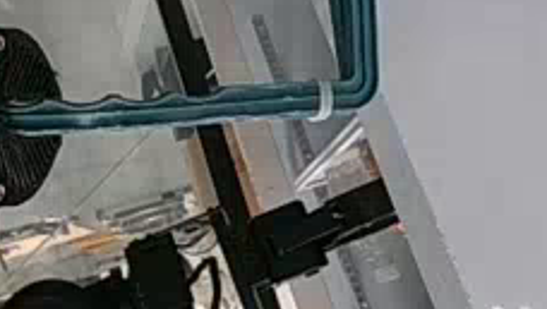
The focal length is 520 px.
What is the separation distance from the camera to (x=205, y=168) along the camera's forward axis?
2.515ft

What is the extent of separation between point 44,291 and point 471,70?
0.340 m

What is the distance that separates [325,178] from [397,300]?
185 millimetres

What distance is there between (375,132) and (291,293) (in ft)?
1.597

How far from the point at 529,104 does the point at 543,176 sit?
3.9cm

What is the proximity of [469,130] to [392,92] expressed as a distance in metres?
0.045

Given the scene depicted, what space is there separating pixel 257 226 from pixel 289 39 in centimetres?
45.5

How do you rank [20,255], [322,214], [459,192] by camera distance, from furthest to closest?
[20,255] → [322,214] → [459,192]

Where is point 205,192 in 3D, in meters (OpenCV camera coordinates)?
(-0.101, 0.055, 0.763)

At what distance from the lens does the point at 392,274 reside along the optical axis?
0.689 metres

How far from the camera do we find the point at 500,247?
0.277m

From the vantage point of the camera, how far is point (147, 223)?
0.751 meters

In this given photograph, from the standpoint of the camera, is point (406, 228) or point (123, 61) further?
point (123, 61)

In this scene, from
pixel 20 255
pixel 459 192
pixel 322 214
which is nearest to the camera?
pixel 459 192

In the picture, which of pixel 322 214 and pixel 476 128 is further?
pixel 322 214

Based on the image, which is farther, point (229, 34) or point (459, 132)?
point (229, 34)

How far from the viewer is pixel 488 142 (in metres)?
0.288

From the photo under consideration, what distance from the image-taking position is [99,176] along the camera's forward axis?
0.758m

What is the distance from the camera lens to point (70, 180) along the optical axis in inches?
29.52

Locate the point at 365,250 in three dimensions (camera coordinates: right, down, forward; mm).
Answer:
(118, 124, 704)

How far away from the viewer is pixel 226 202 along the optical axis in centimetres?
74.1

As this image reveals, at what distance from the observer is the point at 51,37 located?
82.9cm

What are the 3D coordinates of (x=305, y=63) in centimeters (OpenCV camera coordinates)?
(4.8, -13.9, 79.1)
